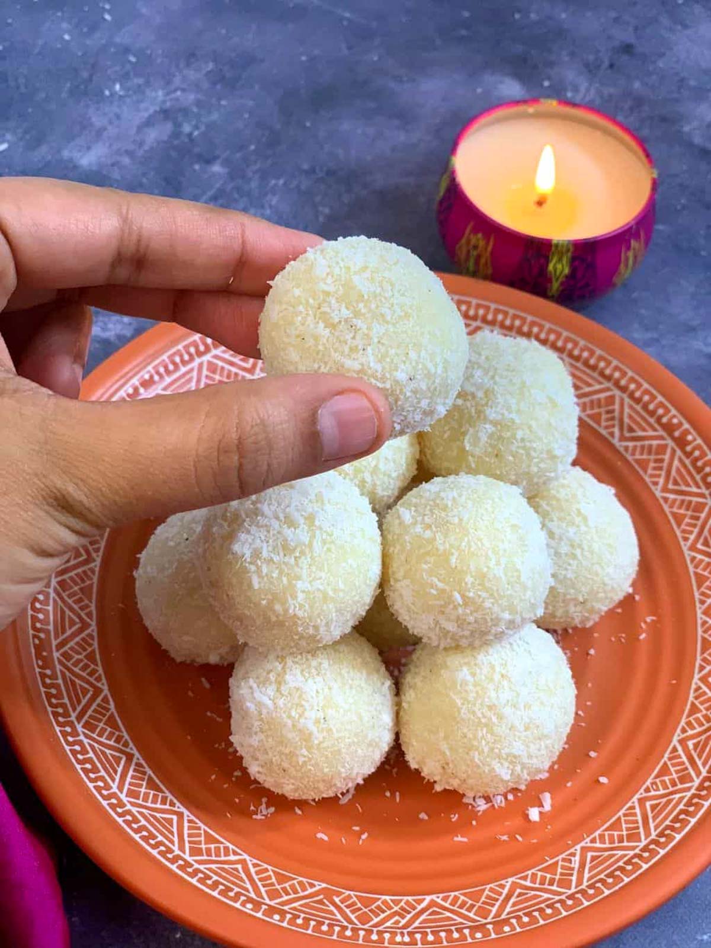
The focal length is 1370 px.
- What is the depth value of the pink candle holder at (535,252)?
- 0.391 meters
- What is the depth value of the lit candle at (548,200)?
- 0.428 meters
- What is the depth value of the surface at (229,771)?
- 0.325 meters
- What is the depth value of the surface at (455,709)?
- 0.310 meters
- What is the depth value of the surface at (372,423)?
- 0.267 meters
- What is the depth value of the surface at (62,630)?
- 0.340 meters
